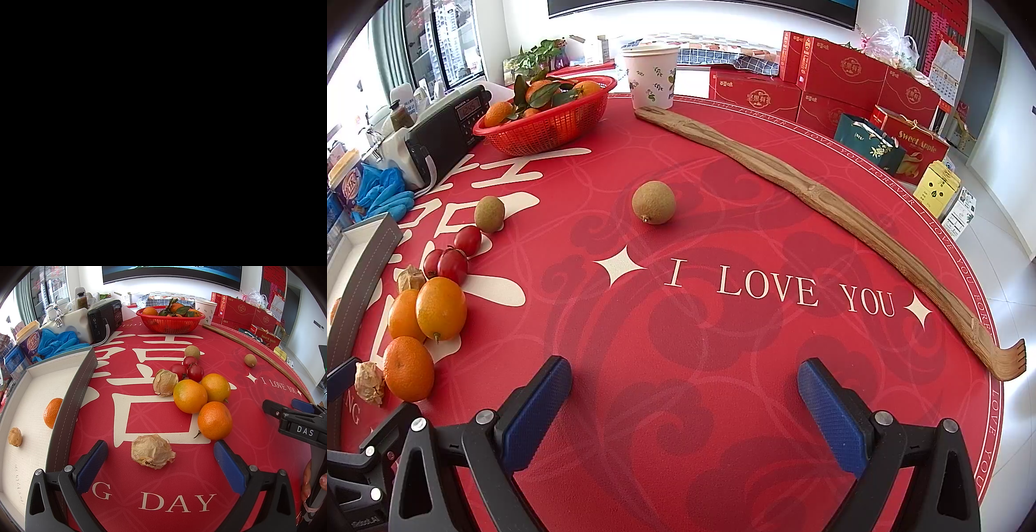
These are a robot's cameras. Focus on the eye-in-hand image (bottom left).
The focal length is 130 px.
Prompt: I'm about to grab the papery tan husked fruit located at (152, 451). How wide is it?
Response: Approx. 3.4 centimetres

Prompt: How far from the camera would you say the small orange mandarin located at (52, 412) is?
Response: Approx. 9.5 centimetres

Prompt: Looking at this photo, what's the depth of the red printed tablecloth located at (163, 501)?
Response: Approx. 8.3 centimetres

